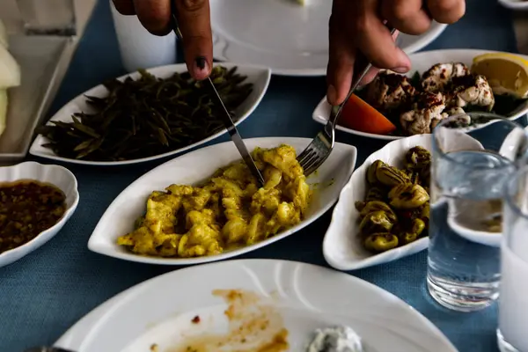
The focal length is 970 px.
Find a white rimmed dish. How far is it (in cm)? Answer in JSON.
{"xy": [201, 172], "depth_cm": 84.1}
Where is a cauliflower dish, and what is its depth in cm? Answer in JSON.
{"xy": [223, 209], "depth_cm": 79.5}
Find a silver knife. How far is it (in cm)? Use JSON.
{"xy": [225, 113], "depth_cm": 80.6}
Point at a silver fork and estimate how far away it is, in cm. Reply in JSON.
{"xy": [327, 132], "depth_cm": 82.8}
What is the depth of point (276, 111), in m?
0.940
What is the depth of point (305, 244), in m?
0.782
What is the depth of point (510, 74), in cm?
88.4
